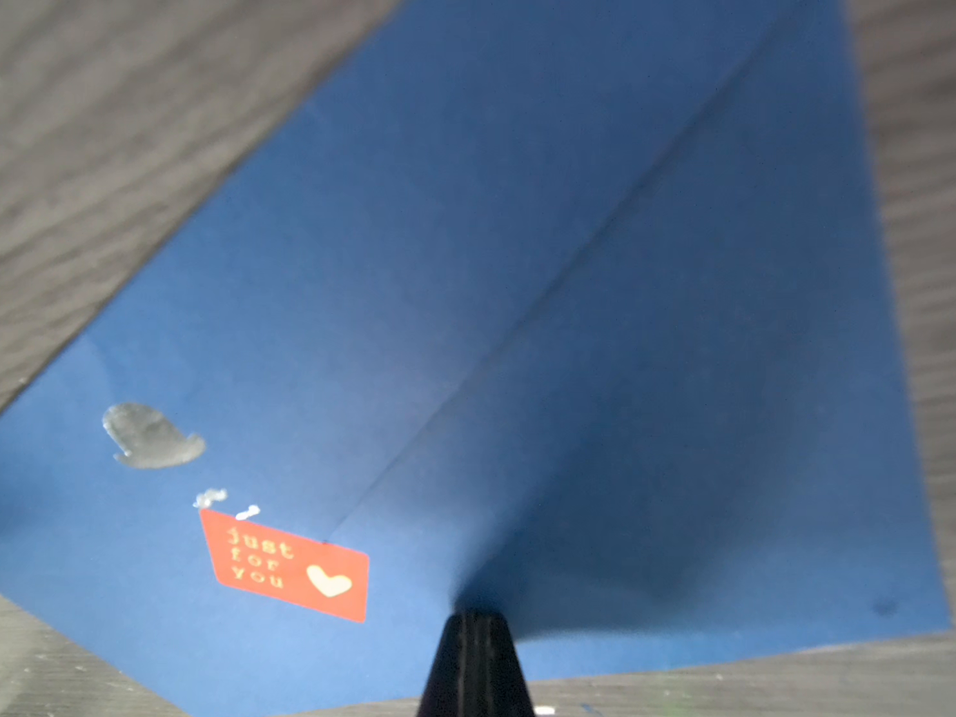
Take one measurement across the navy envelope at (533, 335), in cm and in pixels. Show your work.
Real span ~ 13.4 cm
Edges: (21, 394), (891, 294)
Span in the image = sqrt((891 - 21)**2 + (394 - 294)**2) = 876 px
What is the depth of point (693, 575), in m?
0.072
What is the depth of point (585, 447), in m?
0.063
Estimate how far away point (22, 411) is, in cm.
8.2
